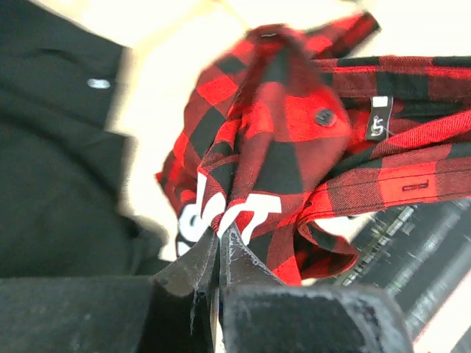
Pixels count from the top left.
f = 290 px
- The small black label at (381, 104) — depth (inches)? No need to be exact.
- 8 in
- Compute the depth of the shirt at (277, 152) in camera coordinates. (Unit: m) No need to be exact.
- 0.17 m
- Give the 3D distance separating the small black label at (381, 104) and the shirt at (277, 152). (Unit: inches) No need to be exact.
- 4 in
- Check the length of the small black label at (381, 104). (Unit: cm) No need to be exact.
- 3 cm
